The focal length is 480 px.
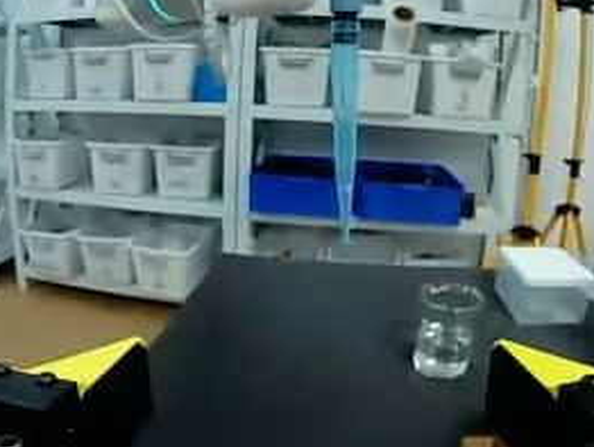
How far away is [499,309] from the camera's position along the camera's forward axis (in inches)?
23.58

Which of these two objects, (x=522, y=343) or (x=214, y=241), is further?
(x=214, y=241)

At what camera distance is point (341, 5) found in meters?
0.131

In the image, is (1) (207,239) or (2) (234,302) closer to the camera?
(2) (234,302)

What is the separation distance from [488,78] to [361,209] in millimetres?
723

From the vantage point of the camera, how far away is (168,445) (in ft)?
1.127

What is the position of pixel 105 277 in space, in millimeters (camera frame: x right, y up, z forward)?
(-891, -264, 2101)

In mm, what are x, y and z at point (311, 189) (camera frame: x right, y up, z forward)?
(57, 132, 1849)

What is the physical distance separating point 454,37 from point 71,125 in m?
2.070

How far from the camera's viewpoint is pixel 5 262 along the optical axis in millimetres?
2519

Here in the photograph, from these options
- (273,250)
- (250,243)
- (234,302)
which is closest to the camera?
(234,302)

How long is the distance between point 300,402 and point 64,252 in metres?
1.990

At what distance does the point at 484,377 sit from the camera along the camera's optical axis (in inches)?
17.59

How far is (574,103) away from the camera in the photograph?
2122 millimetres

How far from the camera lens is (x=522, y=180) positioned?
1.790 m

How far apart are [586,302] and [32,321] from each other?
2.151 meters

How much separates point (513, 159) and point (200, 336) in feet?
6.745

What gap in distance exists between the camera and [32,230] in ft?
7.216

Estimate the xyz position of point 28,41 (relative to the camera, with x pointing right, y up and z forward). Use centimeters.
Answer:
(-154.3, 98.5, 226.6)

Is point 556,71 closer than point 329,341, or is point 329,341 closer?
point 329,341

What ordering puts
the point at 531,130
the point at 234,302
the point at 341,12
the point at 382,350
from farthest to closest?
the point at 531,130 → the point at 234,302 → the point at 382,350 → the point at 341,12

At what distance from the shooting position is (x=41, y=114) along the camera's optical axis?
245.5 cm

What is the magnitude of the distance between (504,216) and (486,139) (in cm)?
51.6
